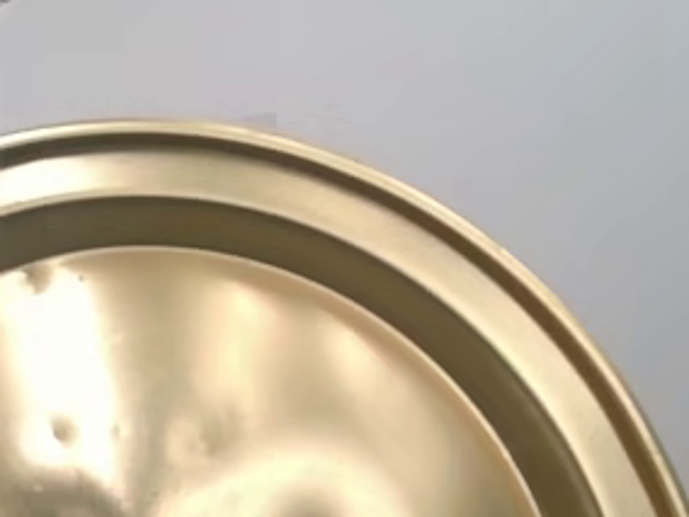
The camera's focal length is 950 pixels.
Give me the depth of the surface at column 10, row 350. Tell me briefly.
0.143 m or so.
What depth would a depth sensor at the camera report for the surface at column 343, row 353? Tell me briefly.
About 0.151 m from the camera.
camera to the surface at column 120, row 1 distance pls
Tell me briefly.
It's roughly 0.349 m from the lens.
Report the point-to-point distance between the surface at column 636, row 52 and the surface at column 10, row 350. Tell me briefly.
Around 0.296 m, point to point.
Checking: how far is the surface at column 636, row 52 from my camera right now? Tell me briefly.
Around 0.377 m.
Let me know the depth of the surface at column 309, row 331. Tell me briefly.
About 0.152 m from the camera.
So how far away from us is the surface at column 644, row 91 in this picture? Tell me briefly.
Approximately 0.375 m.
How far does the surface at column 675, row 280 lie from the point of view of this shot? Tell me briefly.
It's 0.373 m away.
